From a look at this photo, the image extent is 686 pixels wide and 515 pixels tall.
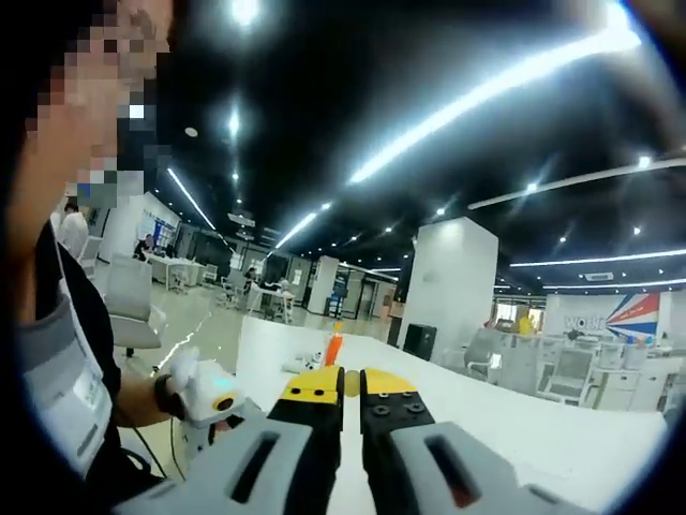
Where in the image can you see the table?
[536, 429]

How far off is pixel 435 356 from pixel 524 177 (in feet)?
8.64

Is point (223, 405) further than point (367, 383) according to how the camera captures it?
Yes

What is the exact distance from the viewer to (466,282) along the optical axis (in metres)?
2.97

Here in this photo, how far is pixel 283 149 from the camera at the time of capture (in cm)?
279.0

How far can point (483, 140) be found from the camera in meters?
1.85

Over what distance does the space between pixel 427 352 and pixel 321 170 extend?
117.10 inches

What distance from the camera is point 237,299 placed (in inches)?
214.00

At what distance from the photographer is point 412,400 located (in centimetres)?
7.3

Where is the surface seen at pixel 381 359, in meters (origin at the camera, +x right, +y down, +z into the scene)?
(0.162, 0.609, 1.262)

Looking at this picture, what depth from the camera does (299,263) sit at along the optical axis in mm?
6470

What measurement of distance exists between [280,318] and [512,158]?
6006mm

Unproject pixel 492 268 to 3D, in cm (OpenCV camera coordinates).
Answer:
(233.0, 16.5, 330.4)

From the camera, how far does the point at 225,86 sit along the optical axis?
5.330 feet

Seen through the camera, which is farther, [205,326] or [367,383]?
[205,326]

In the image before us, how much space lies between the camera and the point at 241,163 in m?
3.23

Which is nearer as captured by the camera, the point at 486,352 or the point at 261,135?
the point at 486,352

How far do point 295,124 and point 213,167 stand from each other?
2.19 meters
